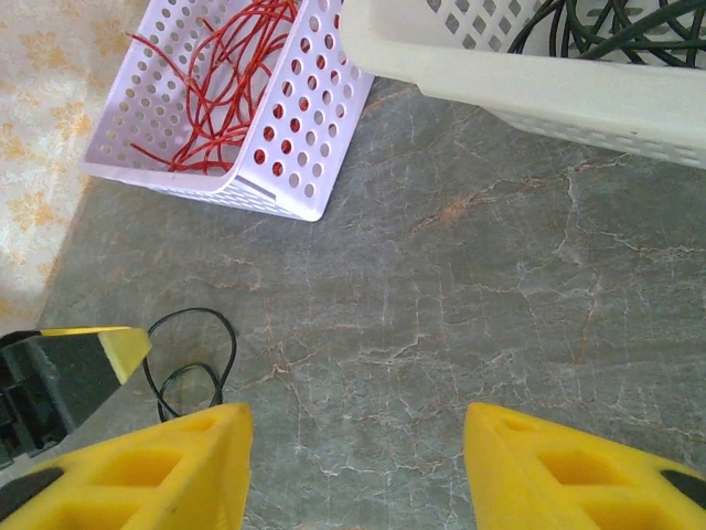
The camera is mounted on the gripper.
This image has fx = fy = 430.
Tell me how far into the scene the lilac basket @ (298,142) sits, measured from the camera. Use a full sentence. Seen from the camera, the lilac basket @ (298,142) lies at a depth of 265 millimetres.
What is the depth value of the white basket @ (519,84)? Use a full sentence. Looking through the camera, the white basket @ (519,84) is about 119 millimetres away.
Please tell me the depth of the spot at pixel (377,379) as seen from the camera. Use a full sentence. Relative to the camera, the spot at pixel (377,379) sits at a depth of 237 millimetres.
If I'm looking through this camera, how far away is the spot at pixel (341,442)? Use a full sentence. The distance from the camera to the spot at pixel (341,442) is 238 millimetres.
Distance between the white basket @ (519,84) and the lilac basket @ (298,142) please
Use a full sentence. The distance from the white basket @ (519,84) to the lilac basket @ (298,142) is 169 millimetres.
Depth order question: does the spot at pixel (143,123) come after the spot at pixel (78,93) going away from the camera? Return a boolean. false
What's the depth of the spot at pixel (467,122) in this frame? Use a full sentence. The z-distance from the camera to the spot at pixel (467,122) is 254 millimetres.
